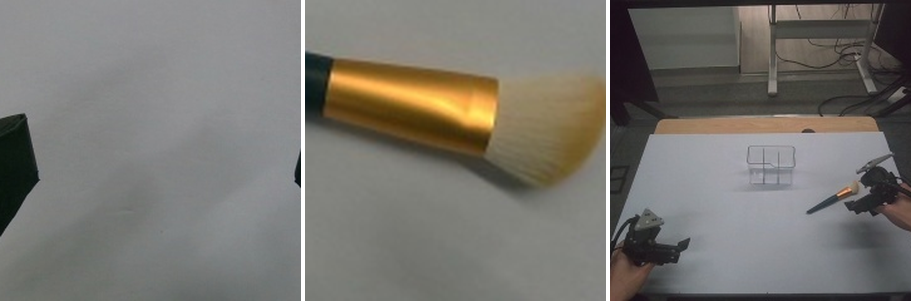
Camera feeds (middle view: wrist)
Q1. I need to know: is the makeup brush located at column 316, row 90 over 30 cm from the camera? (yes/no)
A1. No.

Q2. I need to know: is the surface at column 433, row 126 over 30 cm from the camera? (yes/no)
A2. No.

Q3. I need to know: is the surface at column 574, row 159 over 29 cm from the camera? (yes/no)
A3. No.

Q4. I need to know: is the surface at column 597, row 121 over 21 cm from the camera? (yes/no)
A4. No.

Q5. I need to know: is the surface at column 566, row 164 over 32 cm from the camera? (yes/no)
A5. No.

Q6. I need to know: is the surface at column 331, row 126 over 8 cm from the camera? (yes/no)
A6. Yes.

